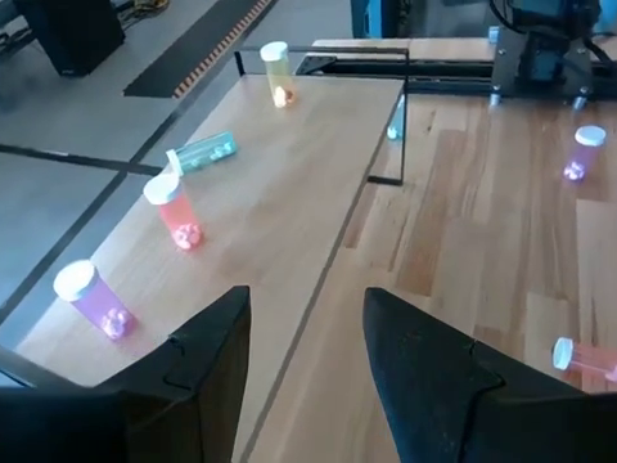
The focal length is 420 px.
Query: I want to know how far the point at 309,349 is from the camera.
a: 9.0 inches b: 16.5 inches c: 2.7 inches d: 4.9 inches
Result: b
Query: camera to the point at 136,139 distance pls
a: 51.1 inches b: 89.6 inches
Result: b
Query: how far the point at 417,95 from the point at 206,90
a: 82.8 inches b: 165.1 inches c: 41.5 inches
Result: a
Query: What's the depth of the point at 417,95 in this frame?
a: 120.6 inches b: 56.9 inches c: 26.9 inches
Result: c
Query: The point at 206,90 and the point at 242,217: which is further from the camera?
a: the point at 206,90 b: the point at 242,217
Result: a
Query: distance from camera to the point at 70,93?
a: 178.4 inches b: 288.0 inches c: 68.4 inches d: 110.5 inches
Result: d
